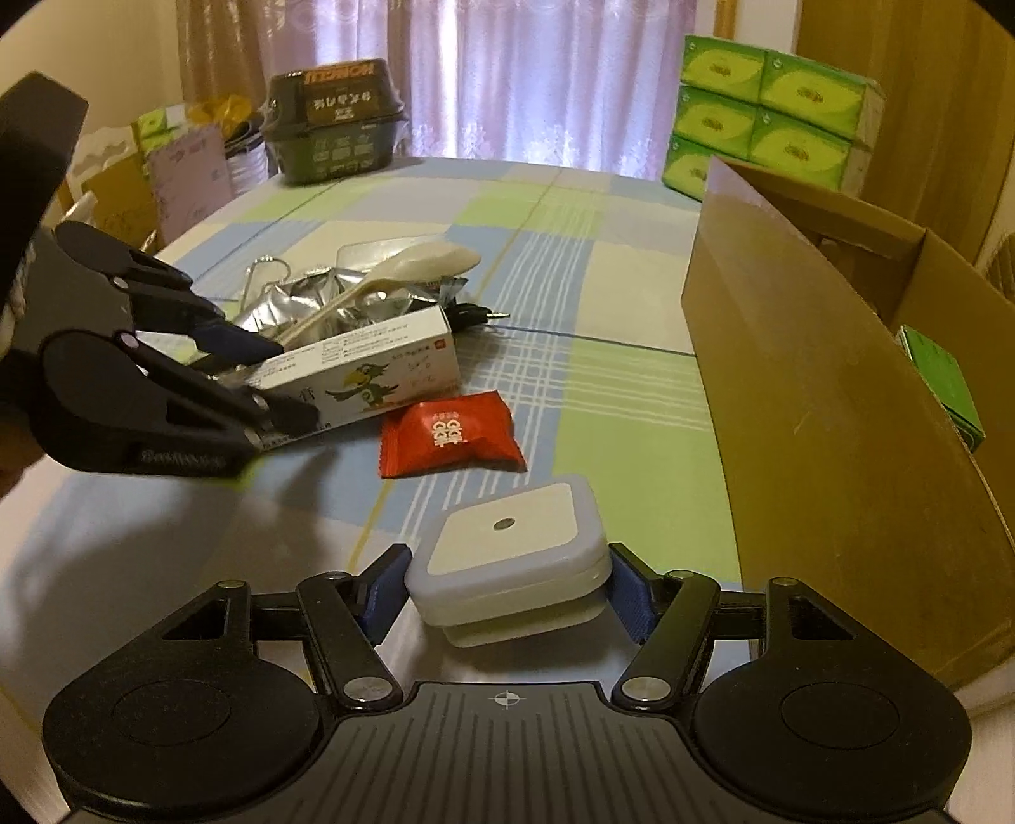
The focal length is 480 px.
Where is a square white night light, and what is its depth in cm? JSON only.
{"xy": [508, 551], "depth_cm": 11.7}
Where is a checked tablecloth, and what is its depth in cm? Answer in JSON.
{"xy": [570, 208], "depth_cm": 49.3}
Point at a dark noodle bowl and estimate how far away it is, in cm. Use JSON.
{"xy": [337, 120], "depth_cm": 49.5}
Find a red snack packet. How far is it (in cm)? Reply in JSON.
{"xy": [450, 435], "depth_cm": 22.2}
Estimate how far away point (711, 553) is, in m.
0.199
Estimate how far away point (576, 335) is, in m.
0.314
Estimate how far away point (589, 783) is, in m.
0.041
